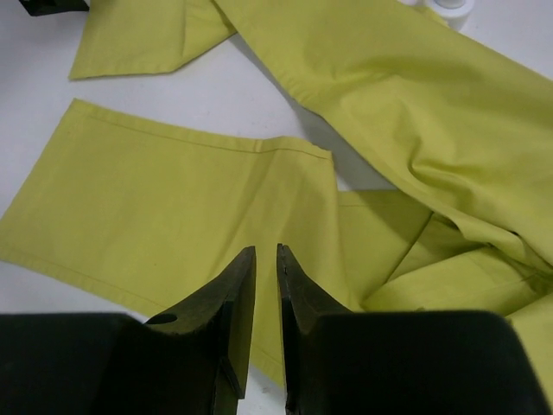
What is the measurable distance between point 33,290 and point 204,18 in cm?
34.3

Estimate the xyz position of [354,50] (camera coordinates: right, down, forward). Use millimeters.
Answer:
(77, -161, 343)

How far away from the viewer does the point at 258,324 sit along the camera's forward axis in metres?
0.268

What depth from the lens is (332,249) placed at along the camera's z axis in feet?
0.853

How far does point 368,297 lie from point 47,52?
46.1 centimetres

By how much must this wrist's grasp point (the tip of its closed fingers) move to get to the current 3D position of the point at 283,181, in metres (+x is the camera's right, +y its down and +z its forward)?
(0.010, -0.044, 0.154)

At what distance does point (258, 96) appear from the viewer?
368 mm

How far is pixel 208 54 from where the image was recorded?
392mm

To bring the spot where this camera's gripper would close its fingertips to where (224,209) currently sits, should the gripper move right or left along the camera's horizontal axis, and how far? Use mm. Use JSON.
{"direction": "left", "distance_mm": 46}

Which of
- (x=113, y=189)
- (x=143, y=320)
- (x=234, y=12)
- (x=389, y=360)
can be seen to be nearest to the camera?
(x=389, y=360)

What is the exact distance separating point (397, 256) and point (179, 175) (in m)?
0.220

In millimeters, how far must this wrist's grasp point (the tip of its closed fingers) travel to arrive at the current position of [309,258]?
120

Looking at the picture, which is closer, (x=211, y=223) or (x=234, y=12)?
(x=211, y=223)

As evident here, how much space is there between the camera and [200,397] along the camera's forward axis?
0.198 feet

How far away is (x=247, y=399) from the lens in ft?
0.885

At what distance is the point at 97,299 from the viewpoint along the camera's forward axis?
1.004ft

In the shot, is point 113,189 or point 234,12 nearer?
point 113,189

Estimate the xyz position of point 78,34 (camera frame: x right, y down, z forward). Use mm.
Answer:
(-247, -217, 417)

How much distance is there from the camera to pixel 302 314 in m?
0.077

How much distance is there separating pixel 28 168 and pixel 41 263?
0.359ft

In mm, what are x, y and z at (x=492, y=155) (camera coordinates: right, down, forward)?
(196, -50, 310)

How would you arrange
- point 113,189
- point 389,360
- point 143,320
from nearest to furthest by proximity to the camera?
point 389,360, point 143,320, point 113,189

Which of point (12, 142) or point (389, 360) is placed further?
point (12, 142)

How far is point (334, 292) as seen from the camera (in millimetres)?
246

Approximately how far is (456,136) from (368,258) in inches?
5.54

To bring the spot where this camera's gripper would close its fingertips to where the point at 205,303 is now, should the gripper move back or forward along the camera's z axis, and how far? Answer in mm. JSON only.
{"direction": "back", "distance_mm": 64}

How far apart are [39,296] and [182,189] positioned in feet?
0.534
